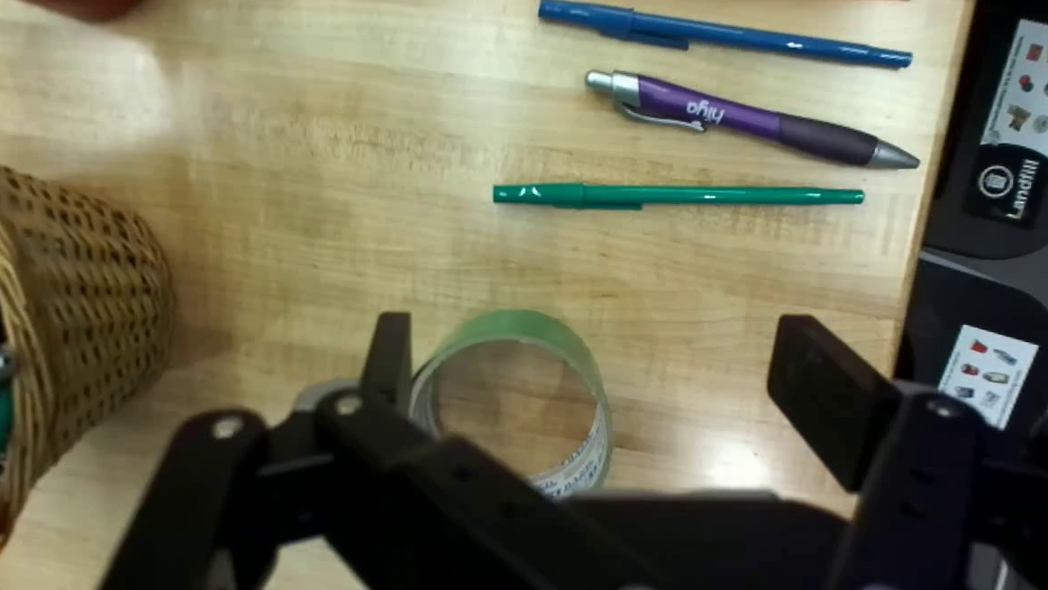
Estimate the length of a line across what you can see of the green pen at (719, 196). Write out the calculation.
Actual size ≈ 15.4 cm
Endpoints: (493, 196), (864, 196)
Size in the image = 864 − 493 = 371 px
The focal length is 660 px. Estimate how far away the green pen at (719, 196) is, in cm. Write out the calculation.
Depth = focal length × actual size / size in the image = 660 × 15.4 / 371 = 27.4 cm
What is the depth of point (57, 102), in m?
0.321
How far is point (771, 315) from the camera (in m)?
0.289
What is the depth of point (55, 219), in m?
0.245
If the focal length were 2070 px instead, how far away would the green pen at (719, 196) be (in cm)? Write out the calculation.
Depth = focal length × actual size / size in the image = 2070 × 15.4 / 371 = 85.9 cm
